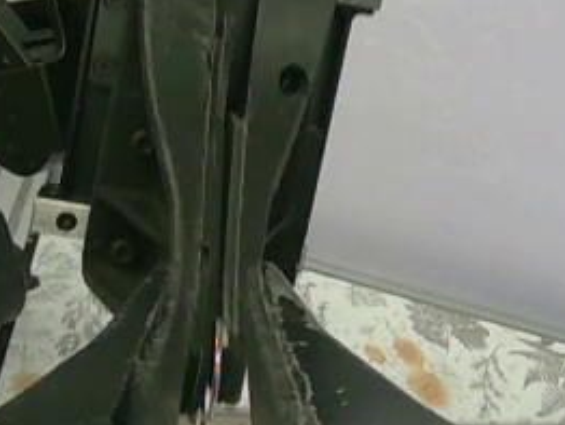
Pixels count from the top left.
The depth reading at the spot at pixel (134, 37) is twenty-one centimetres.
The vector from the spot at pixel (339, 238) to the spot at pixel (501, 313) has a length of twenty-one centimetres.
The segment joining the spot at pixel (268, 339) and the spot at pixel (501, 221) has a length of seventy-nine centimetres.
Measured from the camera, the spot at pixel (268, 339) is eleven centimetres away.
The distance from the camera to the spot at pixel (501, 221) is eighty-seven centimetres.
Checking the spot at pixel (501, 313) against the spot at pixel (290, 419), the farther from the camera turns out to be the spot at pixel (501, 313).
